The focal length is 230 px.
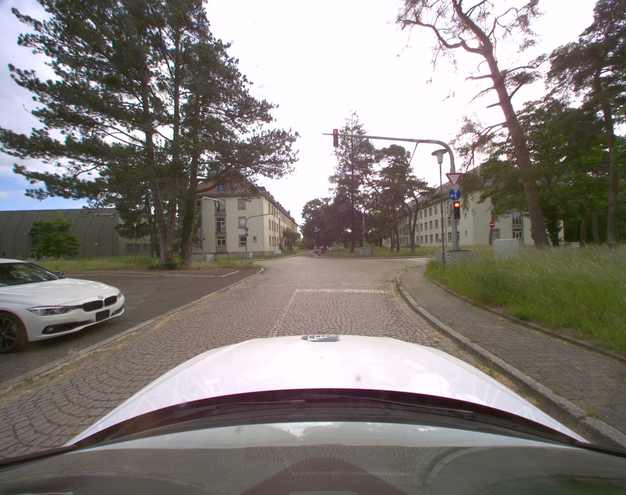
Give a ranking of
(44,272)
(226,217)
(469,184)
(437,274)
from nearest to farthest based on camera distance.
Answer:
1. (44,272)
2. (437,274)
3. (469,184)
4. (226,217)

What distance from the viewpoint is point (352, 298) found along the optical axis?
6.91 m

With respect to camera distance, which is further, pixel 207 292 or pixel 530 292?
pixel 207 292

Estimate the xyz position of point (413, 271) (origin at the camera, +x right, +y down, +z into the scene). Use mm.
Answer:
(5430, 1424, 13250)

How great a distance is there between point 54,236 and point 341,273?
42.1m

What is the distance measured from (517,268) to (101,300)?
9327mm

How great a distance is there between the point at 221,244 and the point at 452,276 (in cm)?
4390

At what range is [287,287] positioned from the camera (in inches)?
363

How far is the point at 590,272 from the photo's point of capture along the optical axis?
4407 millimetres

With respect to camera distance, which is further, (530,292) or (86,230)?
(86,230)

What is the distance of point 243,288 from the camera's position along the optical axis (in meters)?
9.48

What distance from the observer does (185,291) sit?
8.66 metres

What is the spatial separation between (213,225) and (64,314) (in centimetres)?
4419

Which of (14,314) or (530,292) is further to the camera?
(530,292)

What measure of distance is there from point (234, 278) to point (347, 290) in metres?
6.78

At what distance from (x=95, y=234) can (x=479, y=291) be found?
62.1m

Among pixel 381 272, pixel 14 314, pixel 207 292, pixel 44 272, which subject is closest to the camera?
pixel 14 314

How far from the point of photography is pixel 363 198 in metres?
34.2

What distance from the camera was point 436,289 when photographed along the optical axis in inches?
297

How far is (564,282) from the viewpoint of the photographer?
439 centimetres

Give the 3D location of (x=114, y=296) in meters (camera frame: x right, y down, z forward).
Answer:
(-4.21, 1.03, 4.86)

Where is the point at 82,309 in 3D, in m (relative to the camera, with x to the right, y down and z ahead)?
(-4.21, 1.11, 4.20)

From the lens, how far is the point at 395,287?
8660 mm
